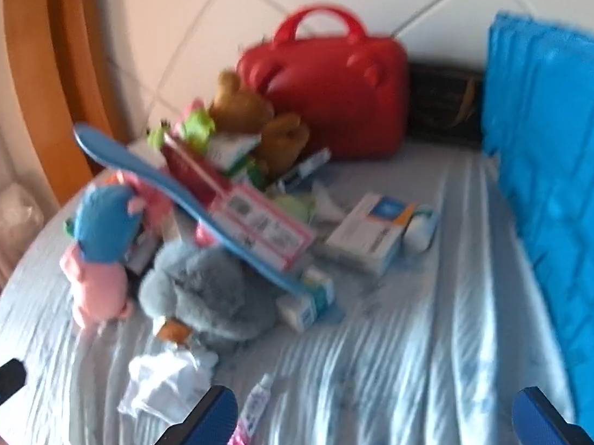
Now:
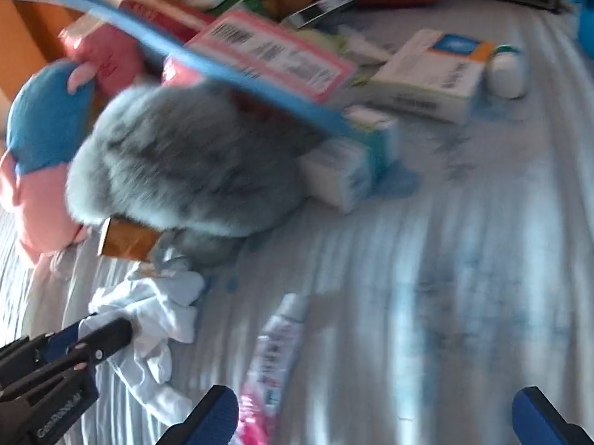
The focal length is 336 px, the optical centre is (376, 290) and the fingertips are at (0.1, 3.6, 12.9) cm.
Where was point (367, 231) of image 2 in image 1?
[311, 344]
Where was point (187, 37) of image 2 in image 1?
[209, 200]
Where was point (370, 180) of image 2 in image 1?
[314, 315]
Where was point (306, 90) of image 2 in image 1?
[282, 255]
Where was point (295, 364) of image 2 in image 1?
[265, 411]
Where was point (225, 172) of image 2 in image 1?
[237, 308]
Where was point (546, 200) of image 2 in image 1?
[422, 326]
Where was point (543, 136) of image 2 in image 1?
[432, 282]
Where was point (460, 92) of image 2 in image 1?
[379, 255]
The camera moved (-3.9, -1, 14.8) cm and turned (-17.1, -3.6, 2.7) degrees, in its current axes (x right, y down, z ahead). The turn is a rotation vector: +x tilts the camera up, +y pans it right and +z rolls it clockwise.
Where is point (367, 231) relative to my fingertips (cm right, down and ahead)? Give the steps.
In image 1: (311, 344)
Lens distortion: small
Corrected for the turn = (311, 344) rotated by (17.1, 3.6, -2.7) degrees = (333, 245)
Shift in x = 333 - 367 = -34 px
Pixels from centre = 333 - 376 = -43 px
Depth = (focal length * move right - pixels from centre * move ahead) / shift = (336 * (-3.9) - (-43) * 14.8) / (-34) = (-1310.4 - (-636.4)) / (-34) = -674 / (-34) = 19.8 cm
Right of the camera = (x - centre x) * depth / focal length = (367 - 376) * 19.8 / 336 = -0.5 cm
Down from the camera = (y - centre y) * depth / focal length = (231 - 290) * 19.8 / 336 = -3.5 cm
Offset = (right, down, depth) - fingertips = (-0.5, -3.5, 19.8) - (0.1, 3.6, 12.9) = (-0.6, -7.1, 6.9) cm
Between the fingers? no
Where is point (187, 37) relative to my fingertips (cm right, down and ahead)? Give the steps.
In image 1: (209, 200)
Lens distortion: too large to triangulate
Depth by eye ~ 16.6 cm
Right of the camera ~ -14.1 cm
Down from the camera ~ -18.8 cm
Offset = (right, down, depth) - fingertips = (-14.1, -18.8, 16.6) - (0.1, 3.6, 12.9) = (-14.2, -22.4, 3.7) cm
Between the fingers? no
